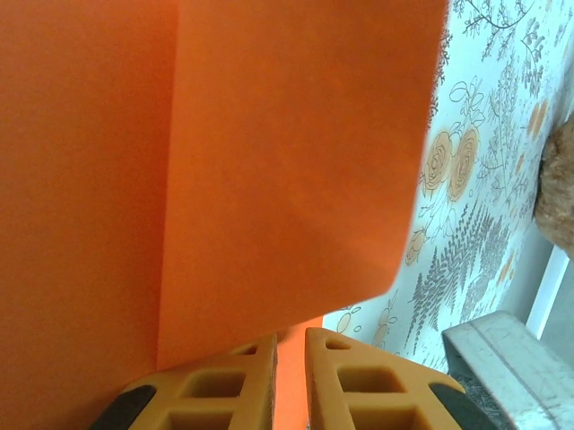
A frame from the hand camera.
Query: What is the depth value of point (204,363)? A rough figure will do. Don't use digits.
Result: Three inches.
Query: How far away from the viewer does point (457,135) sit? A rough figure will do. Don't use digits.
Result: Six inches.
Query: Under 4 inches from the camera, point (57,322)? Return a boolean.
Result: True
